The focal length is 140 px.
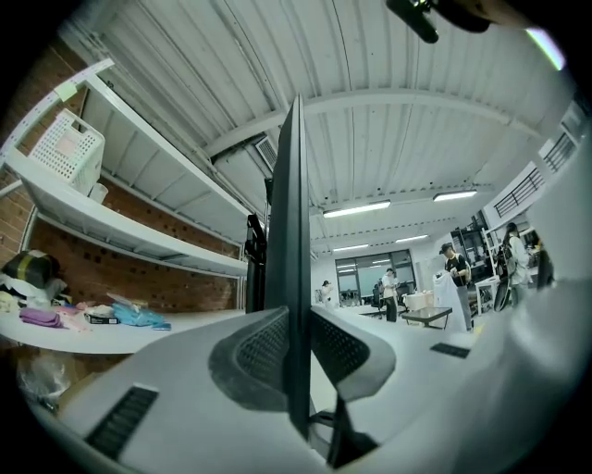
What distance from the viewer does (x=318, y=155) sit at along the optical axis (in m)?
1.724

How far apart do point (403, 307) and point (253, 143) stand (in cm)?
580.2

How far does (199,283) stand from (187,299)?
0.196 m

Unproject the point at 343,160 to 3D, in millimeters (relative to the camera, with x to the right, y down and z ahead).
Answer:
(679, -1099, 1784)

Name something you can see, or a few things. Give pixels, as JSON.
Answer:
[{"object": "screen", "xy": [294, 204]}]

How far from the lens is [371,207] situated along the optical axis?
2.208 meters

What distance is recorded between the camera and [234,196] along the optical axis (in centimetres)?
182.9

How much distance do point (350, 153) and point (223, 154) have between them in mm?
1616

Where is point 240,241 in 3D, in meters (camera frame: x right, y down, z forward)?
(-0.703, 0.045, 1.717)

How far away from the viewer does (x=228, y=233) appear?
1.488m

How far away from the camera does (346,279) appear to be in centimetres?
503.3

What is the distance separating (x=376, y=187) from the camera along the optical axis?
227.0cm

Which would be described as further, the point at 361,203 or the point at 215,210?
the point at 361,203

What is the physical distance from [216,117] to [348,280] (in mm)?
5639

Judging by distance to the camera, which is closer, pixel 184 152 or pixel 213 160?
pixel 184 152

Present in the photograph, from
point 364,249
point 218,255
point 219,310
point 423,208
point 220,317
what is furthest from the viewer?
point 364,249

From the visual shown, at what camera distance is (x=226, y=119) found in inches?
45.69

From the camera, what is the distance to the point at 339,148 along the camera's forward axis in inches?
62.96
